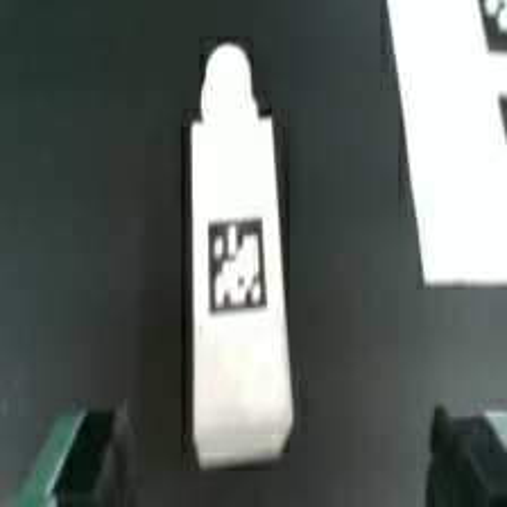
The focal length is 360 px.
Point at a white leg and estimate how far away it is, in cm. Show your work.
Pixel: (241, 261)
Edges: (195, 256), (281, 256)
Size in pixels = 281 − 195 = 86 px
Physical size ≈ 3.0 cm
Depth = focal length × physical size ÷ size in pixels = 360 × 3.0 ÷ 86 = 12.6 cm
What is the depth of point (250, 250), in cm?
12.6
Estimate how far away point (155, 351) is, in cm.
14.4
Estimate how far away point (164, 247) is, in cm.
15.6
